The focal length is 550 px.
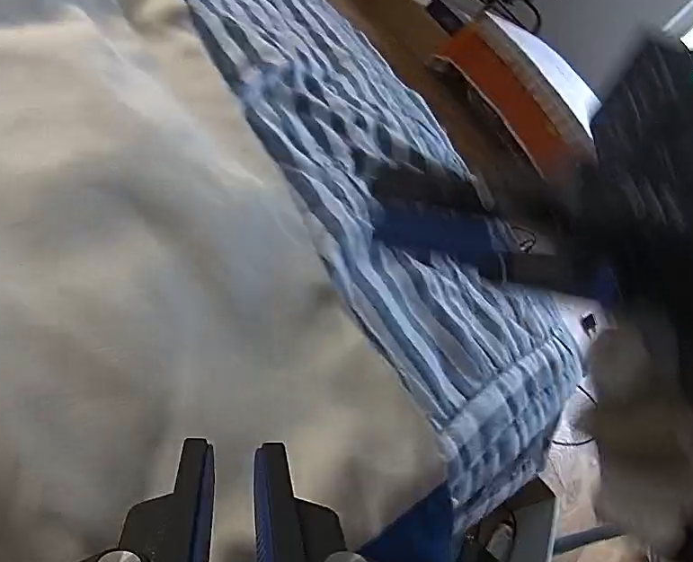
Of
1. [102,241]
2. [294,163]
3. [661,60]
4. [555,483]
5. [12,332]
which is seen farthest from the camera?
[555,483]

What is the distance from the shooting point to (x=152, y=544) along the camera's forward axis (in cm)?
8.5

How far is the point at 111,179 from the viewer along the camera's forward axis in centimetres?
17.2

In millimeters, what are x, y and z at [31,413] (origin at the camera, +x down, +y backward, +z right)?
(34, -122, -80)

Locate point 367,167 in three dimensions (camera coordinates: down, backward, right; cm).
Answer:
(-6.9, -33.0, 1.4)

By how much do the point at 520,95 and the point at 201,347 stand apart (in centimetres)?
174.1

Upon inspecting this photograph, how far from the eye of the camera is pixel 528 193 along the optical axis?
0.169 m

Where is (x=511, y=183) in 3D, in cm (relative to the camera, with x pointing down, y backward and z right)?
(-3.2, -17.2, 5.5)

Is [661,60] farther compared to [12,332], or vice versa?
[661,60]

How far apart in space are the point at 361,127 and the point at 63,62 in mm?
207

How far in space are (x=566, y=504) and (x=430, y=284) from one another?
87.6cm

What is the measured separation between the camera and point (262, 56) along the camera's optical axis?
32.6 cm

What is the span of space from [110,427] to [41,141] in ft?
0.335

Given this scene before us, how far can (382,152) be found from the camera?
0.360 m

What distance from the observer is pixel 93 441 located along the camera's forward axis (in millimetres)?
129

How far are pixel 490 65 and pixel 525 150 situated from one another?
30.8 cm

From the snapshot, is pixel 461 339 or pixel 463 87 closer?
pixel 461 339

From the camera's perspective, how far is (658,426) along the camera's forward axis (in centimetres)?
16.7

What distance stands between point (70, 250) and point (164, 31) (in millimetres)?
156

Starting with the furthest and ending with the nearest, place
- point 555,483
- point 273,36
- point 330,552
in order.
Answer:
point 555,483
point 273,36
point 330,552

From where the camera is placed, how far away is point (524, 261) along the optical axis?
23.1 centimetres

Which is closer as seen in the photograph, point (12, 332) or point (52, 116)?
point (12, 332)

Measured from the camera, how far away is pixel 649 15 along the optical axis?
271.3 cm
